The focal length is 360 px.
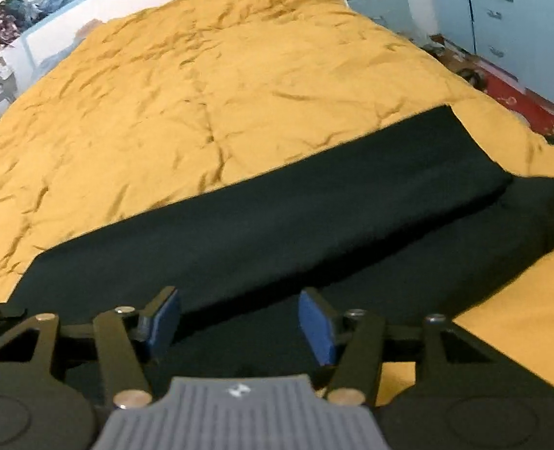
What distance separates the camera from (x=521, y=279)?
17.6 centimetres

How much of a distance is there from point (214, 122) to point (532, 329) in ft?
1.520

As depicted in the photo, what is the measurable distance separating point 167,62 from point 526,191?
3.334 ft

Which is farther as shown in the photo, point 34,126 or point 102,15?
point 102,15

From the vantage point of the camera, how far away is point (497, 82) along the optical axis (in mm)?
1361

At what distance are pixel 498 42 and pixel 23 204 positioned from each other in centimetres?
181.9

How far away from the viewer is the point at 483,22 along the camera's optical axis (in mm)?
1299

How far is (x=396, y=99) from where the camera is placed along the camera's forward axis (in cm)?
38.4

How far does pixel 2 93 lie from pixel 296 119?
2091mm

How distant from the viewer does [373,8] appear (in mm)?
1346

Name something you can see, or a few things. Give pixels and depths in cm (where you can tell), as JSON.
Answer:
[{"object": "black pants", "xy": [293, 222]}, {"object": "yellow bedcover", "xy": [196, 86], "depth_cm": 67.4}]

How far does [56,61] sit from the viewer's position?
1309 millimetres

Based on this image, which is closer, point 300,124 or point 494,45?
point 300,124

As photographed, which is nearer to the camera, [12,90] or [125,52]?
[125,52]

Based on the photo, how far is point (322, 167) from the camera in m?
0.290

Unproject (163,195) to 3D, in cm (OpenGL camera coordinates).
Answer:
(-12.6, 3.2, -39.0)

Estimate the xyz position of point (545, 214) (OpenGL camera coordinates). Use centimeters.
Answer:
(17.3, 0.4, -18.6)

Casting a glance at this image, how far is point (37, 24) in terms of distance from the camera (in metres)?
1.526
